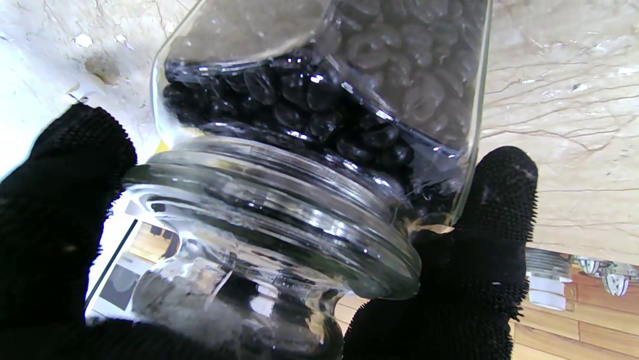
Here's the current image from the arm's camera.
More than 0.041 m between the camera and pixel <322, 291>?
Yes

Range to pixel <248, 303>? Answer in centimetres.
That's 6.8 cm.

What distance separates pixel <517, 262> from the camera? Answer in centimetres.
Close to 6.6 cm.

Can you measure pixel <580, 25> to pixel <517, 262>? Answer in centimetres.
My estimate is 13.5 cm.

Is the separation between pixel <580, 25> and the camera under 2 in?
No

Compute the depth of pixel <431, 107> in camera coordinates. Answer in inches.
The camera is 2.5 in from pixel <431, 107>.

